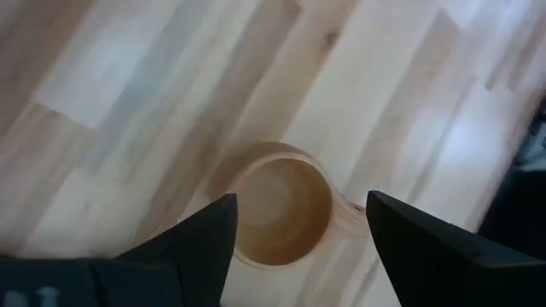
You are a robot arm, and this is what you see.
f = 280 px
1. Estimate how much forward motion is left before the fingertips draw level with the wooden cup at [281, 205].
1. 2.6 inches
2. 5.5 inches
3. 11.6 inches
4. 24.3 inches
2. 5.5 inches
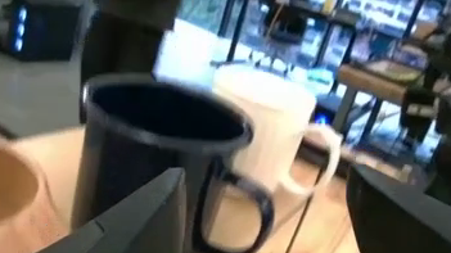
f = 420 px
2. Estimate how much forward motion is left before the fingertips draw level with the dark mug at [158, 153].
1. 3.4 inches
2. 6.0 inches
1. 3.4 inches
